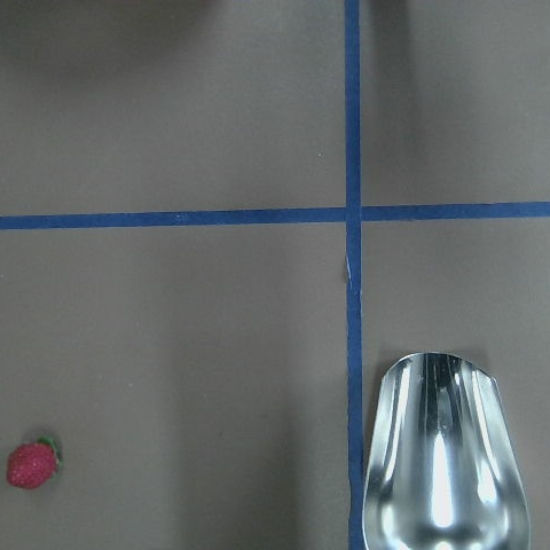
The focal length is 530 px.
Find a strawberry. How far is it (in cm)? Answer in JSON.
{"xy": [33, 465], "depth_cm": 35.8}
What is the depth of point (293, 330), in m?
0.364
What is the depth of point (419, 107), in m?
0.359
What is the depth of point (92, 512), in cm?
37.6
